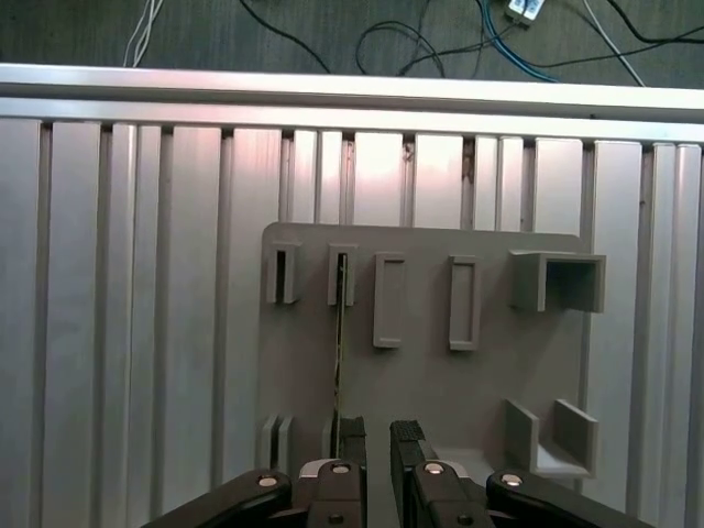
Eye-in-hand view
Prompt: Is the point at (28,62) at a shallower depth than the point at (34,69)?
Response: No.

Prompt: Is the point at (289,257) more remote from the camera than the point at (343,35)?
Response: No.

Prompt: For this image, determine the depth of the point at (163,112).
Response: Roughly 28.5 centimeters.

